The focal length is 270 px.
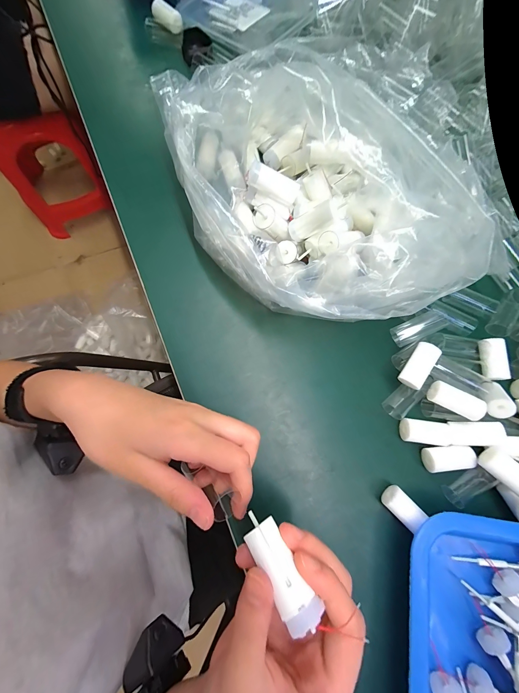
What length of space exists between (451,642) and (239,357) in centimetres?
29.5

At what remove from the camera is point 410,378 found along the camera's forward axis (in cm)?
24.6

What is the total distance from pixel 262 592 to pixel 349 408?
0.540 feet

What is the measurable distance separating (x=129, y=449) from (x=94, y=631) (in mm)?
183

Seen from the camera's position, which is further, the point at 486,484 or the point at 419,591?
the point at 486,484

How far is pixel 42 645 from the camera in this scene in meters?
0.183

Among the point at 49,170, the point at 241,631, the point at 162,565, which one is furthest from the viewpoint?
the point at 49,170

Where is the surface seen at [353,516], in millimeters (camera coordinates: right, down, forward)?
(86, 154, 244)

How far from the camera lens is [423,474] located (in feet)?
0.815

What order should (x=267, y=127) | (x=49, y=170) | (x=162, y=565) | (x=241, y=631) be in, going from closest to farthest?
(x=241, y=631), (x=267, y=127), (x=162, y=565), (x=49, y=170)

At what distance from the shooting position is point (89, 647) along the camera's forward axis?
8.29 inches

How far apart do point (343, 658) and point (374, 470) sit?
139 millimetres

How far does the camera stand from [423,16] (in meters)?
0.336

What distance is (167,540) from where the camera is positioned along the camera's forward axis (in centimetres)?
37.2

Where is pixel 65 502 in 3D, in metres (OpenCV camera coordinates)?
(-0.192, 0.154, 0.267)

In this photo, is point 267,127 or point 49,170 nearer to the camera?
point 267,127

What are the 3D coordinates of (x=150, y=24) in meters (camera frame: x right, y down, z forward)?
(-0.140, -0.415, 0.348)

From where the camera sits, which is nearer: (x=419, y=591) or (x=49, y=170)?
(x=419, y=591)

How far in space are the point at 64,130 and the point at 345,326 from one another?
1012 millimetres

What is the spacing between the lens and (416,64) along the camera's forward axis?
22.8 centimetres

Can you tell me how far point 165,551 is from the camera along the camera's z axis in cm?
35.9

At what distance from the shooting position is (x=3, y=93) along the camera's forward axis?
2.163ft

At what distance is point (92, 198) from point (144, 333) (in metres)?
0.584
